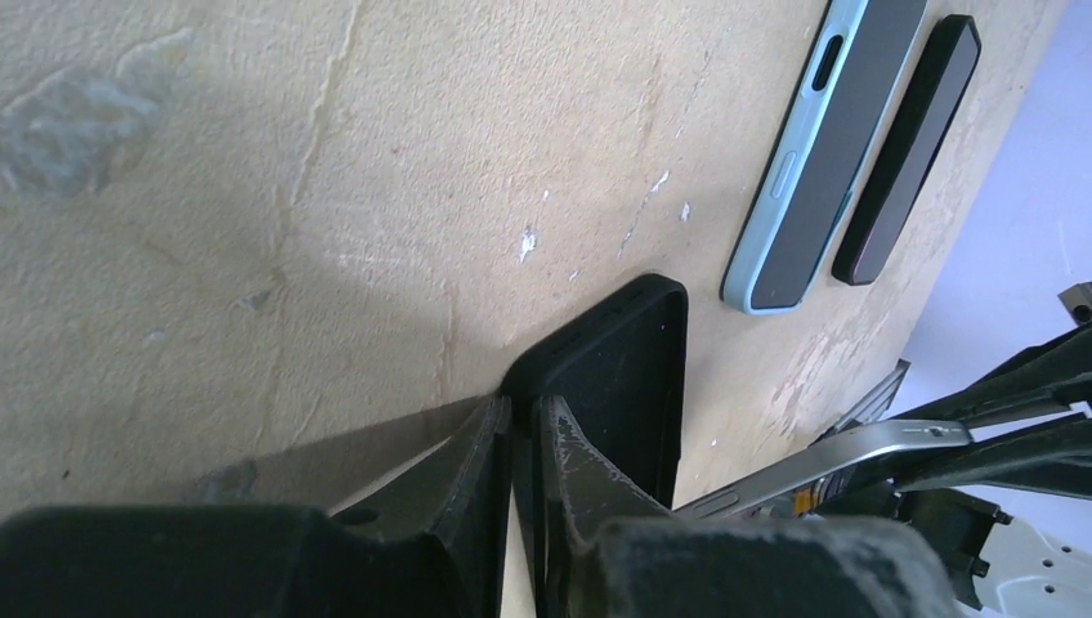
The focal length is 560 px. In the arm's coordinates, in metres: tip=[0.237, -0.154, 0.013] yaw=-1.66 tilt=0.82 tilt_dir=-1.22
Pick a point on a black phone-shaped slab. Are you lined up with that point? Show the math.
Black phone-shaped slab: pixel (618, 374)
Where the gripper would land if lowered straight down: (503, 392)
Error right in the picture ≈ 0.041 m
Error up in the picture ≈ -0.010 m, ignoring height (the point only appears above the landing spot because of the viewpoint)
Picture right, in the arm's axes = (cos(yaw), sin(yaw)) = (cos(-1.66), sin(-1.66)) = (-0.089, -0.996)
Picture up, in the arm's axes = (-sin(yaw), cos(yaw)) = (0.996, -0.089)
Move = error right × picture right + error up × picture up = 0.041 × (-0.089, -0.996) + (-0.010) × (0.996, -0.089) = (-0.014, -0.040) m
Target = tip + move = (0.237, -0.154) + (-0.014, -0.040) = (0.223, -0.194) m
Distance to move = √((-0.014)² + (-0.040)²) = 0.042 m
Lined up (within 0.02 m)? 0.042 ≥ 0.02, so no
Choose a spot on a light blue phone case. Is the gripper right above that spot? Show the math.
Light blue phone case: pixel (782, 175)
Where the gripper would land if lowered straight down: (503, 392)
Error right in the picture ≈ 0.130 m
Error up in the picture ≈ 0.038 m
Picture right, in the arm's axes = (cos(yaw), sin(yaw)) = (cos(-1.66), sin(-1.66)) = (-0.089, -0.996)
Picture up, in the arm's axes = (-sin(yaw), cos(yaw)) = (0.996, -0.089)
Move = error right × picture right + error up × picture up = 0.130 × (-0.089, -0.996) + 0.038 × (0.996, -0.089) = (0.026, -0.133) m
Target = tip + move = (0.237, -0.154) + (0.026, -0.133) = (0.263, -0.287) m
Distance to move = √(0.026² + (-0.133)²) = 0.136 m
Lined up (within 0.02 m)? 0.136 ≥ 0.02, so no
